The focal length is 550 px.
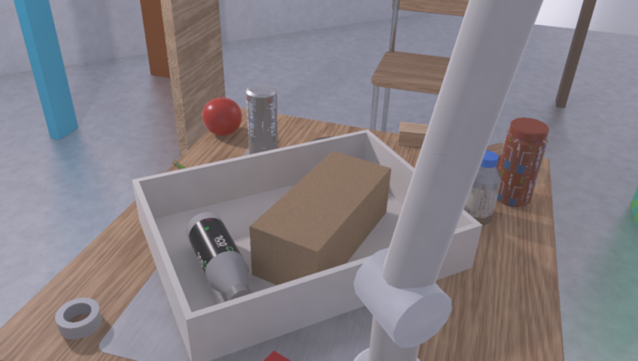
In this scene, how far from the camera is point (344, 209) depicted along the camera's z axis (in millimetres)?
741

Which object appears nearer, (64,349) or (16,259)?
(64,349)

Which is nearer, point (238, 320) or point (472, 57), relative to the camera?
point (472, 57)

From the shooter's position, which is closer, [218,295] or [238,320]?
[238,320]

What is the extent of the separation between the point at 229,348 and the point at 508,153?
1.702 ft

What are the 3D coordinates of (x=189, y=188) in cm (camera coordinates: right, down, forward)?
(-19.9, 1.2, 85.1)

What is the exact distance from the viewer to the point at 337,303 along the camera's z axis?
68.4 centimetres

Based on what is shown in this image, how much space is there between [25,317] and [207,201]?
0.301 m

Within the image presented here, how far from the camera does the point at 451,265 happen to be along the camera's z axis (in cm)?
75.5

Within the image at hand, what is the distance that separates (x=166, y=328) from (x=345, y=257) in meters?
0.251

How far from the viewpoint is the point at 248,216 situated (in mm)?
862

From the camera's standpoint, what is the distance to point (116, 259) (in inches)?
30.47

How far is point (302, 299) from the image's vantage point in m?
0.651

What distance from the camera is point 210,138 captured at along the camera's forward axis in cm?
107.6

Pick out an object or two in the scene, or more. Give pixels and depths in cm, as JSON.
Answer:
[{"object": "block", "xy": [411, 134], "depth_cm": 105.7}, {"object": "can", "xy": [262, 118], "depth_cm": 95.3}, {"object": "box", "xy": [320, 219], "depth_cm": 71.9}]

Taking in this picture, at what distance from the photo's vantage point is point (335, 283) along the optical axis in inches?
26.13

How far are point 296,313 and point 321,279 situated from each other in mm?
53

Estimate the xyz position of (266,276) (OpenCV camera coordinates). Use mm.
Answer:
(-69, 127, 735)
